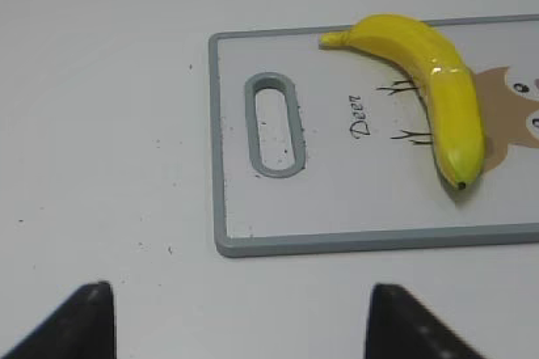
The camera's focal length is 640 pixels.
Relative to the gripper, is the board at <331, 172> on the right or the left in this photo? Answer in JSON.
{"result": "right"}
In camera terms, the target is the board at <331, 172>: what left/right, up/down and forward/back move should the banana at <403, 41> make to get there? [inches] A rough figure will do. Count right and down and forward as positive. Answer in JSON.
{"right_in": -2, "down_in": 4, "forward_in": -2}
